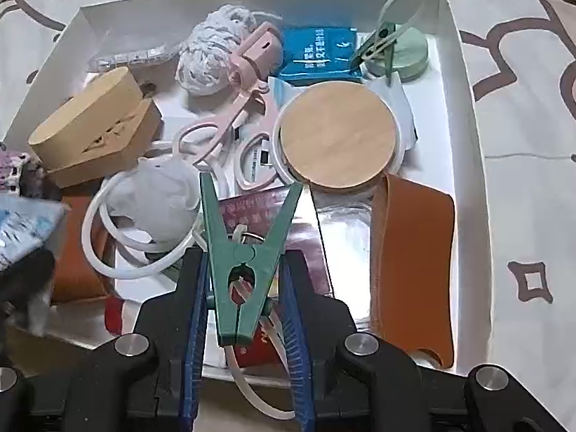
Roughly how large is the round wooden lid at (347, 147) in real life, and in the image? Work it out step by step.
Real size ≈ 6.5 cm
Endpoints: (301, 94), (374, 178)
Size in the image = √((374 − 301)² + (178 − 94)²) = 111 px
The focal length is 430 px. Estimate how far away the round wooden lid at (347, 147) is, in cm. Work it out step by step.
Depth = focal length × real size ÷ size in the image = 430 × 6.5 ÷ 111 = 25.2 cm
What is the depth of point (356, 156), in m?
0.234
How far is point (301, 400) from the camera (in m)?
0.070
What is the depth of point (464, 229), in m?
0.216
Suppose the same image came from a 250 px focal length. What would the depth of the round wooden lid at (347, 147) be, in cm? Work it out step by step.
Depth = focal length × real size ÷ size in the image = 250 × 6.5 ÷ 111 = 14.6 cm
